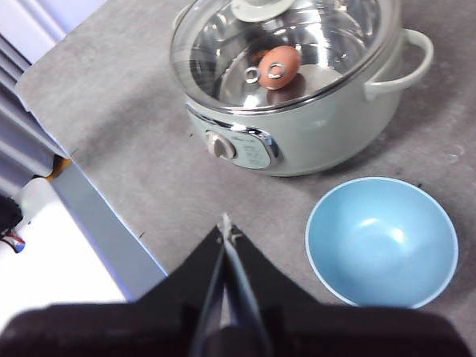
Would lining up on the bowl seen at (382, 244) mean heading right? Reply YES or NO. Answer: YES
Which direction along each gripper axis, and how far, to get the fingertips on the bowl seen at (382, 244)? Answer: right 15.2 cm, down 12.7 cm, forward 18.3 cm
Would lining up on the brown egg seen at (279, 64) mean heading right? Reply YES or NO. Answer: YES
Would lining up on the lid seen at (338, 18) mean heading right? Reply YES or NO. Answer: YES
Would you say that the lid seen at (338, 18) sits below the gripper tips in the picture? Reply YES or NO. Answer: NO
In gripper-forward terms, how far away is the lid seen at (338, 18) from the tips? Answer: ~33.7 cm
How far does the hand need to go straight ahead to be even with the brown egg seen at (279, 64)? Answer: ~30.9 cm
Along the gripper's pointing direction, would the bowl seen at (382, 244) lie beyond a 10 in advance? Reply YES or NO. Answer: NO
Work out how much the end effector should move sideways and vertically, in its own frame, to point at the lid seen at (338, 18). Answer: right 13.0 cm, up 7.7 cm
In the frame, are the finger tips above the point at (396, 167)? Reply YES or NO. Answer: NO
